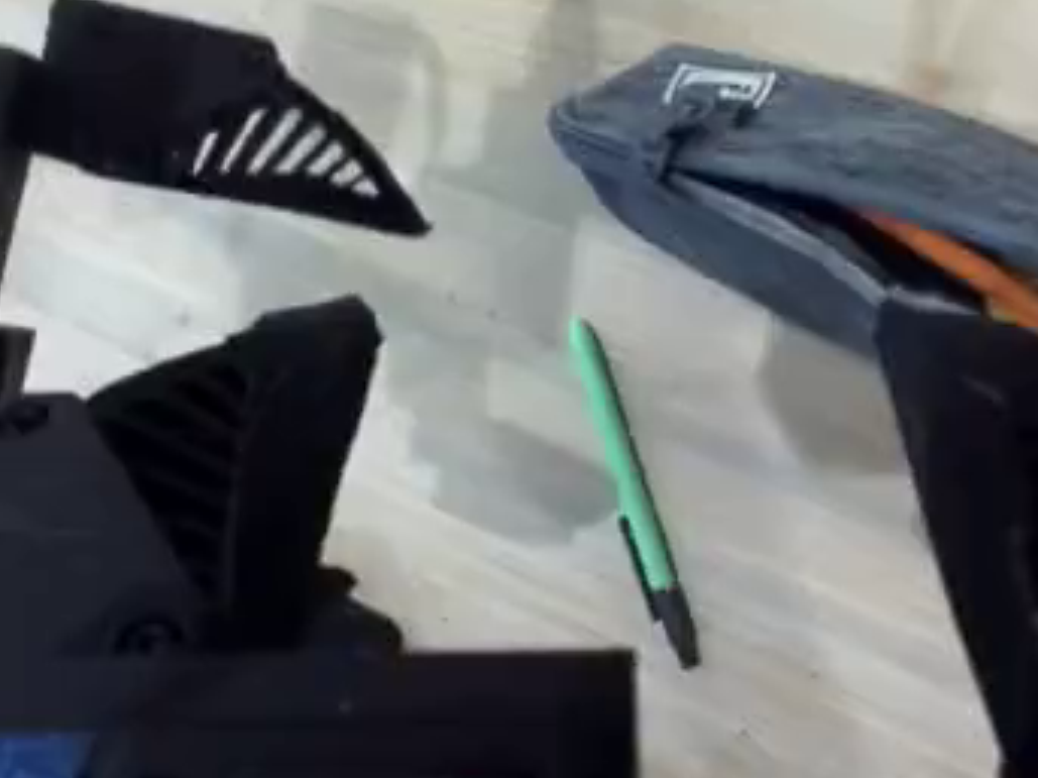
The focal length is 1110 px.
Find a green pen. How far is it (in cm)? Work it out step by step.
Pixel: (643, 528)
Endpoints: (572, 319), (687, 667)
Span in the image = √((687 − 572)² + (667 − 319)²) = 367 px
True span ≈ 14.6 cm
Depth = focal length × true span ÷ span in the image = 1110 × 14.6 ÷ 367 = 44.2 cm
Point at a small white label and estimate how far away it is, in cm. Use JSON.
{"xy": [742, 86], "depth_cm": 37.9}
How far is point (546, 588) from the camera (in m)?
0.471
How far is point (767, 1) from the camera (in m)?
0.432
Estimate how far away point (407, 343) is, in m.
0.498
